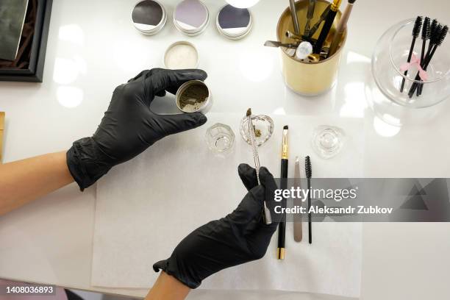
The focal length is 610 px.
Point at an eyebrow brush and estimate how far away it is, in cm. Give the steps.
Pixel: (284, 187)
Opposite edges: (281, 259), (287, 125)
Size in pixels = sqrt((287 - 281)**2 + (259 - 125)**2) = 134 px
Real size ~ 14.3 cm
Distance from the camera = focal length * real size / size in pixels = 610 * 14.3 / 134 = 65.1 cm
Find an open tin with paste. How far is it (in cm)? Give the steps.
Pixel: (194, 97)
Opposite edges: (176, 95), (212, 100)
Size in pixels = sqrt((212 - 176)**2 + (100 - 95)**2) = 36 px
Real size ~ 4.1 cm
Distance from the camera = focal length * real size / size in pixels = 610 * 4.1 / 36 = 69.5 cm
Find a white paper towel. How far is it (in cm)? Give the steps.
Pixel: (213, 193)
Opposite edges: (96, 211), (359, 224)
Size in pixels = sqrt((359 - 96)**2 + (224 - 211)**2) = 263 px
Real size ~ 29.1 cm
Distance from the camera = focal length * real size / size in pixels = 610 * 29.1 / 263 = 67.5 cm
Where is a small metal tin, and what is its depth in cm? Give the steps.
Pixel: (184, 87)
Opposite edges: (178, 89), (212, 105)
Size in pixels = sqrt((212 - 178)**2 + (105 - 89)**2) = 38 px
Real size ~ 4.2 cm
Distance from the camera = focal length * real size / size in pixels = 610 * 4.2 / 38 = 67.4 cm
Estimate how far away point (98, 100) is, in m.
0.72
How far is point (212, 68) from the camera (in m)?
0.71
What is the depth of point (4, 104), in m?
0.72
